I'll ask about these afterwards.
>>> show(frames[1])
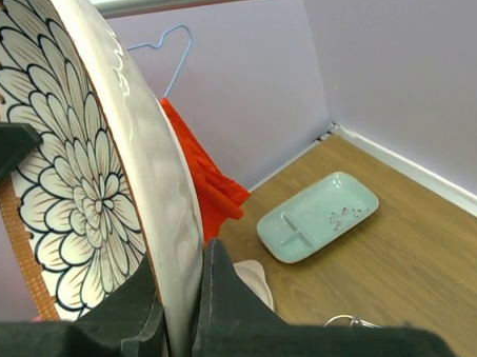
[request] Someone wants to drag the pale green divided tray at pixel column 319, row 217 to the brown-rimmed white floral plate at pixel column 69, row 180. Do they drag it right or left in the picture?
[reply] left
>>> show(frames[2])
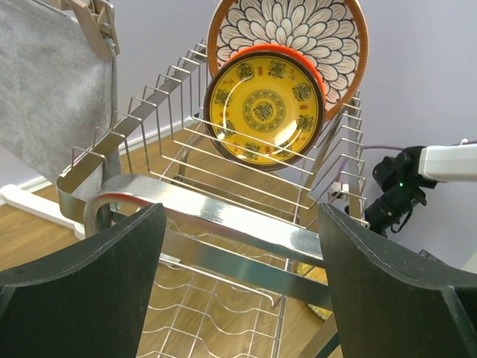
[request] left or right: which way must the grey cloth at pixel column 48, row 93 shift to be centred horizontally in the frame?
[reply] right
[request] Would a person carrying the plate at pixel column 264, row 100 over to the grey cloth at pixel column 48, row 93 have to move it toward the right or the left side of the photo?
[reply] left
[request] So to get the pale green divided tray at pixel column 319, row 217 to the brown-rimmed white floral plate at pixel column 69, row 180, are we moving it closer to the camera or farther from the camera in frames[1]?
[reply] closer
